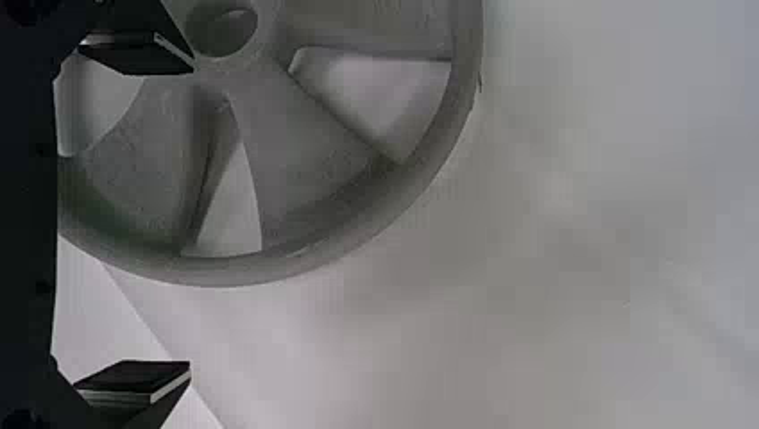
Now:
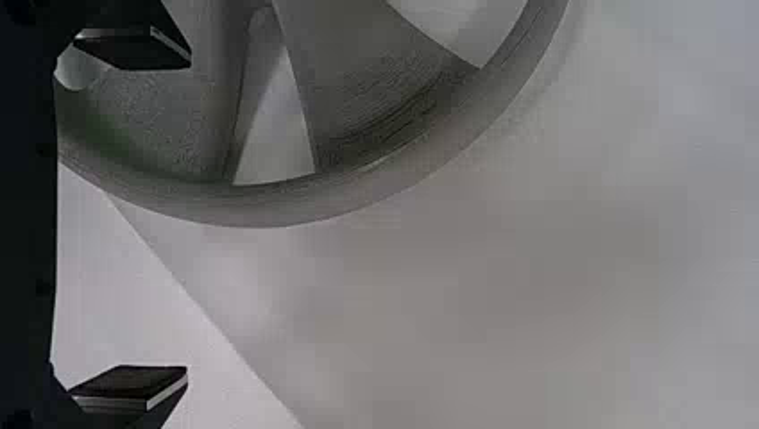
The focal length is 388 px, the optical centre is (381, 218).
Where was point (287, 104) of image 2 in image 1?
[244, 184]
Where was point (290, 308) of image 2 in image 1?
[246, 354]
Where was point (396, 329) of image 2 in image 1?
[330, 373]
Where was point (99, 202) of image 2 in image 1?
[86, 263]
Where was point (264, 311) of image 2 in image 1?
[224, 357]
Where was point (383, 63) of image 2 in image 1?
[319, 158]
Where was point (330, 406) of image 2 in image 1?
out of view
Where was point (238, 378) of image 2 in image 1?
[203, 412]
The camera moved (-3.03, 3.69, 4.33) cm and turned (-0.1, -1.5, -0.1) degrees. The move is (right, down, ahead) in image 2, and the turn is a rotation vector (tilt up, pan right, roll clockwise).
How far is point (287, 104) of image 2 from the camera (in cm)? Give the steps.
In image 1: (244, 184)
Lens distortion: small
With the camera's turn undone = (244, 184) rotated by (0.1, 1.5, 0.1) degrees = (255, 183)
Disparity in y = 183 − 104 = 79 px
Pixels from centre = 183 − 218 = -35 px
Depth = (focal length × move down − pixels from centre × move ahead) / disparity = (388 × 3.69 − (-35) × 4.33) / 79 = (1431.72 − (-151.55)) / 79 = 1583.27 / 79 = 20.0 cm
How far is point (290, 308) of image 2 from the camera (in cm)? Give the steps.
In image 1: (246, 354)
Lens distortion: small
With the camera's turn undone = (246, 354) rotated by (0.1, 1.5, 0.1) degrees = (257, 352)
Disparity in y = 352 − 308 = 44 px
Pixels from centre = 352 − 218 = 134 px
Depth = (focal length × move down − pixels from centre × move ahead) / disparity = (388 × 3.69 − 134 × 4.33) / 44 = (1431.72 − 580.22) / 44 = 851.5 / 44 = 19.4 cm
